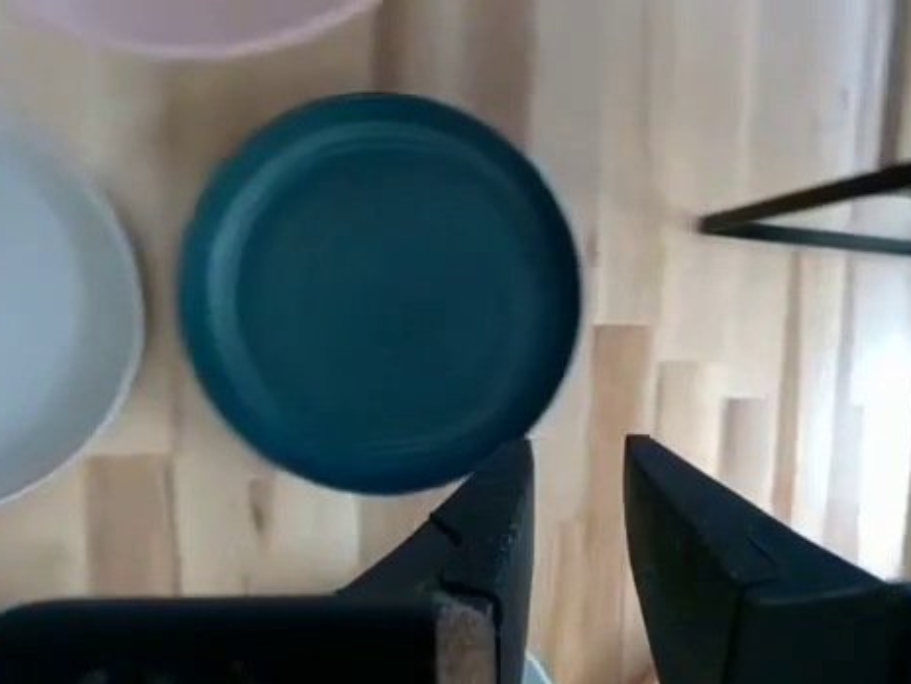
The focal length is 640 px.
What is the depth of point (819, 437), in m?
0.430
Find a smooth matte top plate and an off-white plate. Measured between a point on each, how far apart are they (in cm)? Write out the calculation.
Smooth matte top plate: pixel (379, 262), depth ≈ 33.5 cm
Off-white plate: pixel (8, 268), depth ≈ 29.4 cm
Offset in the image plane ≈ 16.5 cm
Depth offset = 33.5 - 29.4 = 4.1 cm
Total distance = √(offset in the image plane² + depth offset²) = √(16.5² + 4.1²) = 17.0 cm
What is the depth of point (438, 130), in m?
0.324
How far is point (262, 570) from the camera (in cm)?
33.9
